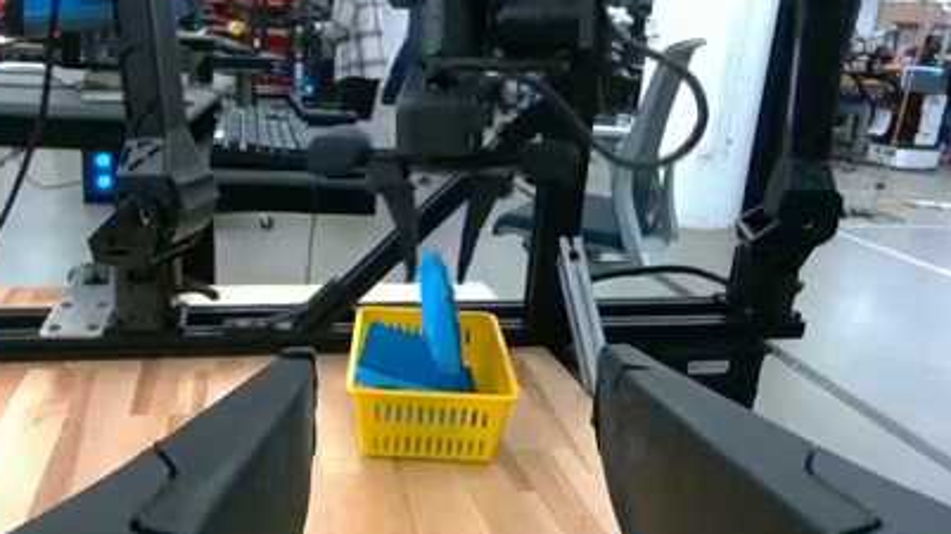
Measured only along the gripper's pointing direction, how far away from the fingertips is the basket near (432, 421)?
34 cm
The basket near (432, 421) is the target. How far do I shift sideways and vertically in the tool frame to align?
right: 2 cm / down: 22 cm
